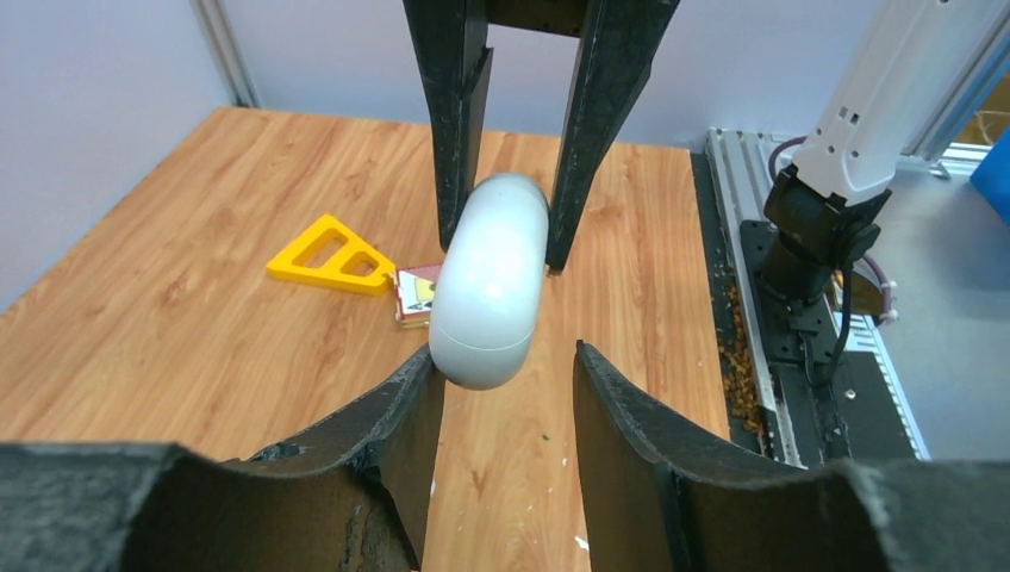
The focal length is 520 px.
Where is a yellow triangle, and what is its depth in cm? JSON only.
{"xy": [331, 277], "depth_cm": 52.9}
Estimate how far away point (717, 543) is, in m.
0.05
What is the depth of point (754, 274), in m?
0.55
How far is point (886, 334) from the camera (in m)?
0.51
